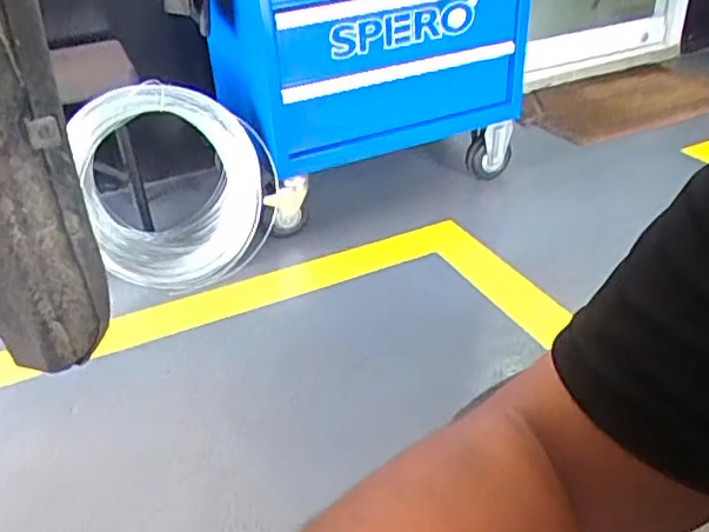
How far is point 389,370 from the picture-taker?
4.136 ft

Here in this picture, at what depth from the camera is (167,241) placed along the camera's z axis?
1.613 m

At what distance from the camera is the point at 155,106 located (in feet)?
4.701

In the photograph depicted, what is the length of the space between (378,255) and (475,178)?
0.386m

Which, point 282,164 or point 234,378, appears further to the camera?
point 282,164

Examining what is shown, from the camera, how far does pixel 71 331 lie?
580 mm

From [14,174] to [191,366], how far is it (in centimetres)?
86.2

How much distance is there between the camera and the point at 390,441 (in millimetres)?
1217

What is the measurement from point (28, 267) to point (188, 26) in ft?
3.700

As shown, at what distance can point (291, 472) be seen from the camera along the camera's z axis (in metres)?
1.137

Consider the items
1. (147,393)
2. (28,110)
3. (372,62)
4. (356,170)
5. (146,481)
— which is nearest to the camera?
(28,110)

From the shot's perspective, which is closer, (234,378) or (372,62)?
(234,378)

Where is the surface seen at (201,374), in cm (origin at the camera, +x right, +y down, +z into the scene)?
(-29.0, 20.6, 128.4)

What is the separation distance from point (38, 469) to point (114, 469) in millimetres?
114

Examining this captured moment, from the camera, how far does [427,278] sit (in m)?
1.414

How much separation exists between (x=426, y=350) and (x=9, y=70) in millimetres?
970

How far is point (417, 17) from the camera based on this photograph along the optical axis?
1387mm

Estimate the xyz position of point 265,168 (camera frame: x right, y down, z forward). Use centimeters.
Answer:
(-20.2, -21.8, 152.6)

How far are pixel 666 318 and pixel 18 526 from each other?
1.010m

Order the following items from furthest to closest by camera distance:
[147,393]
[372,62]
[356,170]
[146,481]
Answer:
[356,170] > [372,62] > [147,393] > [146,481]

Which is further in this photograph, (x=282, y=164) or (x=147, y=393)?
(x=282, y=164)

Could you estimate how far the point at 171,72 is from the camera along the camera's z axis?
1809 millimetres

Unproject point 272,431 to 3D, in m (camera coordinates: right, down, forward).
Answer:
(-0.147, 0.295, 1.211)
